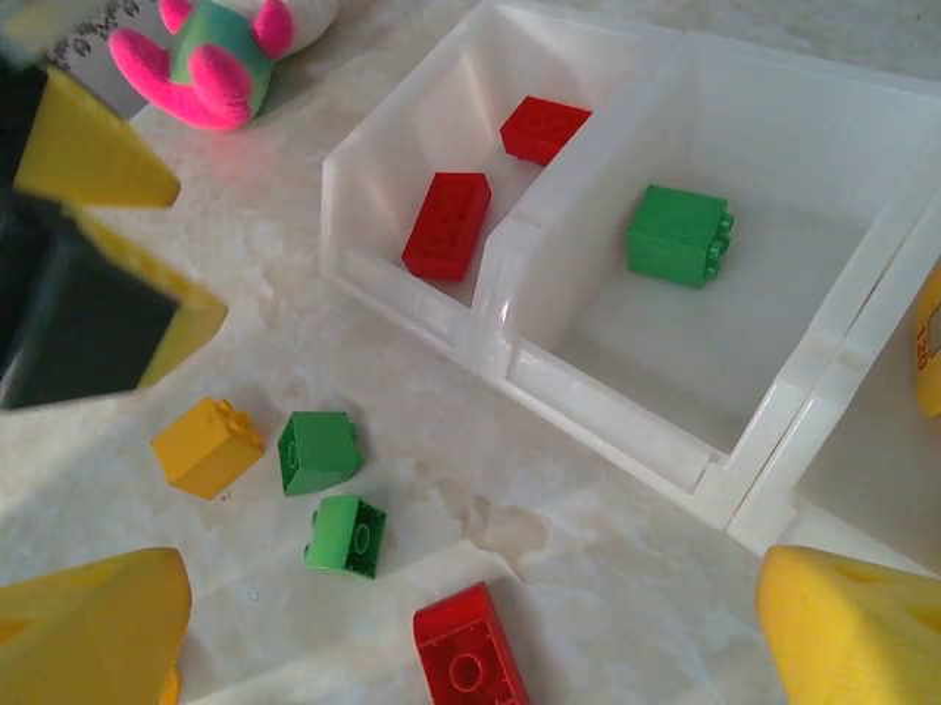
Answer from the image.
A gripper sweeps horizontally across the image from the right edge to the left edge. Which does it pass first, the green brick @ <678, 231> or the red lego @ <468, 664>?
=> the green brick
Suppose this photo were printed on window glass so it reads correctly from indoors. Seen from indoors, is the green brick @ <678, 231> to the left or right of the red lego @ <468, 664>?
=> right
